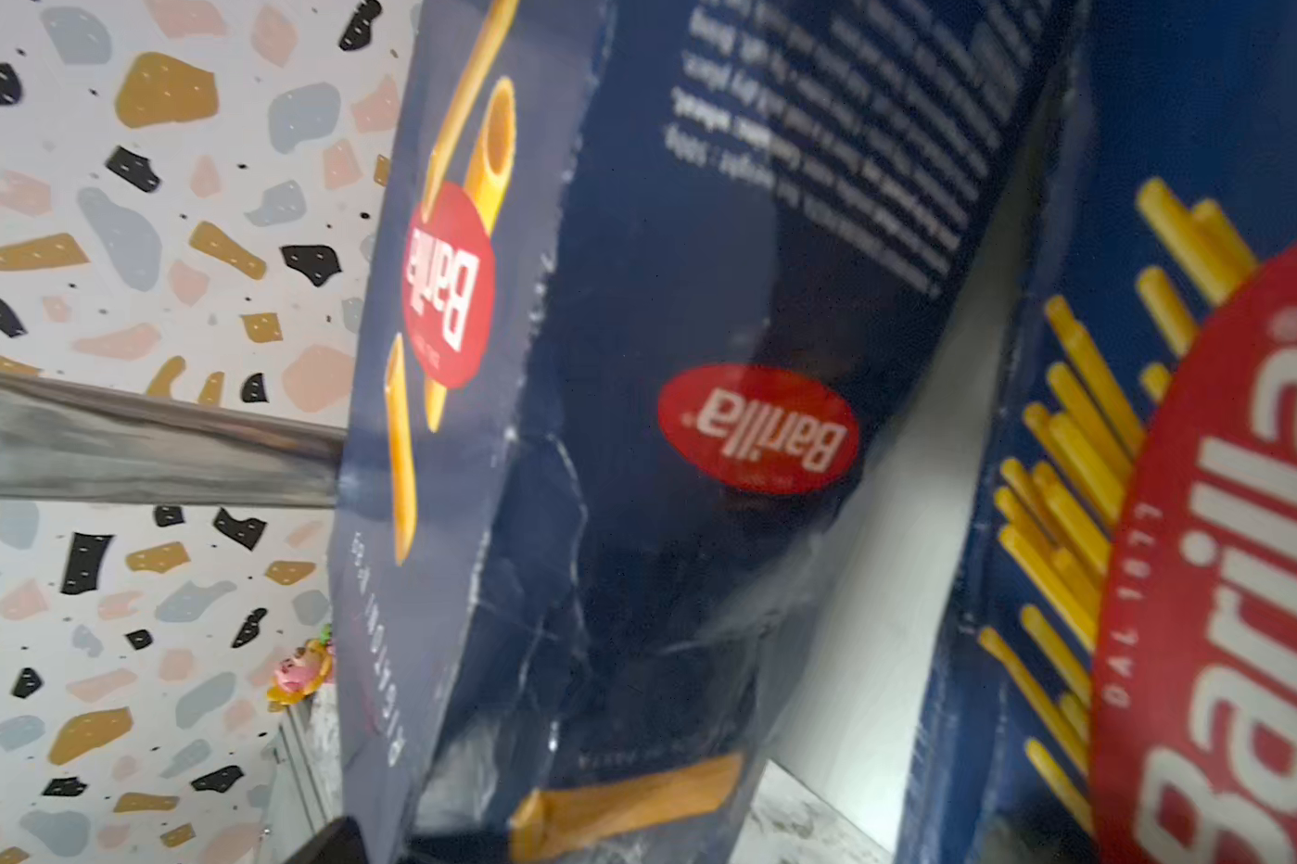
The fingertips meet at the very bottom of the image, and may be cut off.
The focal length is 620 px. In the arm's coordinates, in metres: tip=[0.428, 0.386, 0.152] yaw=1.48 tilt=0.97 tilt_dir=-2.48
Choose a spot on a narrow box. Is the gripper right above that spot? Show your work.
Narrow box: pixel (1291, 566)
Where the gripper would land: (874, 779)
Gap right in the picture ≈ 0.072 m
Gap up in the picture ≈ 0.038 m
Picture right, in the arm's axes = (cos(yaw), sin(yaw)) = (cos(1.48), sin(1.48)) = (0.091, 0.996)
Picture up, in the arm's axes = (-sin(yaw), cos(yaw)) = (-0.996, 0.091)
Move = gap right × picture right + gap up × picture up = 0.072 × (0.091, 0.996) + 0.038 × (-0.996, 0.091) = (-0.031, 0.075) m
Target = tip + move = (0.428, 0.386) + (-0.031, 0.075) = (0.397, 0.461) m
Distance to move = √((-0.031)² + 0.075²) = 0.081 m
Lined up (within 0.02 m)? 0.081 ≥ 0.02, so no
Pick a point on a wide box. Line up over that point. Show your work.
Wide box: pixel (616, 423)
Where the gripper would land: (874, 779)
Gap right in the picture ≈ 0.012 m (measured in the arm's xy plane; from this camera angle, the point appears left of the landing spot)
Gap up in the picture ≈ 0.055 m
Picture right, in the arm's axes = (cos(yaw), sin(yaw)) = (cos(1.48), sin(1.48)) = (0.091, 0.996)
Picture up, in the arm's axes = (-sin(yaw), cos(yaw)) = (-0.996, 0.091)
Move = gap right × picture right + gap up × picture up = 0.012 × (0.091, 0.996) + 0.055 × (-0.996, 0.091) = (-0.054, 0.017) m
Target = tip + move = (0.428, 0.386) + (-0.054, 0.017) = (0.374, 0.403) m
Distance to move = √((-0.054)² + 0.017²) = 0.057 m
Lined up to begin with (within 0.02 m)? 0.057 ≥ 0.02, so no
